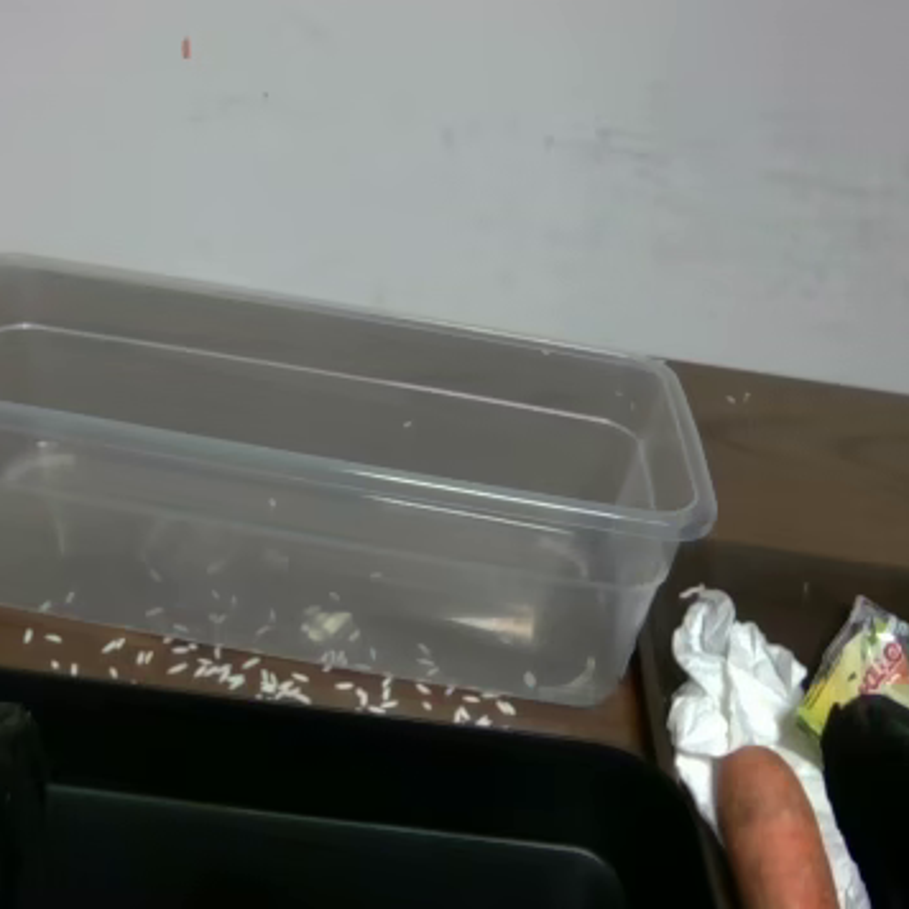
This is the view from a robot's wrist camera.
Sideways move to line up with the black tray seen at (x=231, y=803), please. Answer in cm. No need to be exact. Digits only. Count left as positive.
6
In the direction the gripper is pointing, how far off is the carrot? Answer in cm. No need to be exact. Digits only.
11
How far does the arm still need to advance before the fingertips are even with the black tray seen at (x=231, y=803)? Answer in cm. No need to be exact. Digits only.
11
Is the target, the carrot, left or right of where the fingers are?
right
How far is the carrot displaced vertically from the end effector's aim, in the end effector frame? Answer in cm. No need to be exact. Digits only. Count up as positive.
-14
